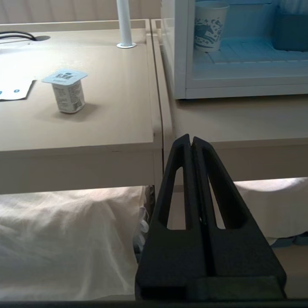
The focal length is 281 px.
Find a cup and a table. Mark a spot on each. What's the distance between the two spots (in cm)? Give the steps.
Cup: at (66, 90), depth ≈ 48.6 cm
Table: at (21, 129), depth ≈ 48.2 cm
Difference in the image plane ≈ 10.2 cm
Depth difference = 48.6 - 48.2 = 0.4 cm
Straight-line distance = √(difference in the image plane² + depth difference²) = √(10.2² + 0.4²) = 10.2 cm
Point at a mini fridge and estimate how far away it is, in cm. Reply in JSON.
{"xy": [180, 51], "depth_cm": 47.1}
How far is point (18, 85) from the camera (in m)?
0.605
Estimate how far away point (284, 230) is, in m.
0.801
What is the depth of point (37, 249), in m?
0.750
